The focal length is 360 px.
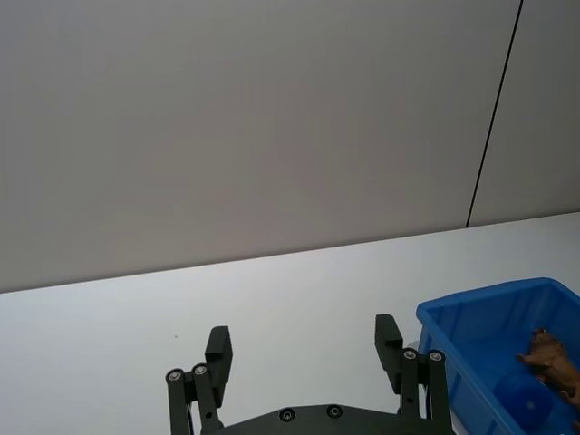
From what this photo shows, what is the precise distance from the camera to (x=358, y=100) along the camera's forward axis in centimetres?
49.2

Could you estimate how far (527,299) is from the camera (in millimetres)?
402

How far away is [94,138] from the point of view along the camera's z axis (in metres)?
0.439

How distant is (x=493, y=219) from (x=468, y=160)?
0.149m

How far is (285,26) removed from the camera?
428mm

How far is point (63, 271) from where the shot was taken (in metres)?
0.511

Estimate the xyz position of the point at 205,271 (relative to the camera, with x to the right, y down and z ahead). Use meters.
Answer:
(-0.127, 0.087, 0.527)

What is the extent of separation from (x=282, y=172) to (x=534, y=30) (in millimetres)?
409

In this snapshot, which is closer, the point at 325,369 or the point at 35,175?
the point at 325,369

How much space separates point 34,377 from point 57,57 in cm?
34.8

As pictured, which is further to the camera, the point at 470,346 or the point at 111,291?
the point at 111,291

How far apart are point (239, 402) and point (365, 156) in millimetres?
366

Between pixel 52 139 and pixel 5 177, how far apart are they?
0.078 metres

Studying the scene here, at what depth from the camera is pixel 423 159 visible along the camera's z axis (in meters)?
0.560

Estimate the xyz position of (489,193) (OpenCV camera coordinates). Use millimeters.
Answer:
(347, -33, 621)

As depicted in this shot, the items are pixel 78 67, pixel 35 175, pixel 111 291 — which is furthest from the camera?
pixel 111 291

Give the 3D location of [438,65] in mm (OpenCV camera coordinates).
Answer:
(204, -204, 493)

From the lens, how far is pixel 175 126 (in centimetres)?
45.4

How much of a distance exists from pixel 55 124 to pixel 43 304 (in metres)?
0.236

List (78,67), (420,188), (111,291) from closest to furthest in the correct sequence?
(78,67)
(111,291)
(420,188)

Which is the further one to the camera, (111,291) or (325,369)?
(111,291)

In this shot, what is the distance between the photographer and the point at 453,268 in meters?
0.538

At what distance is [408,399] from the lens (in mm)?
145
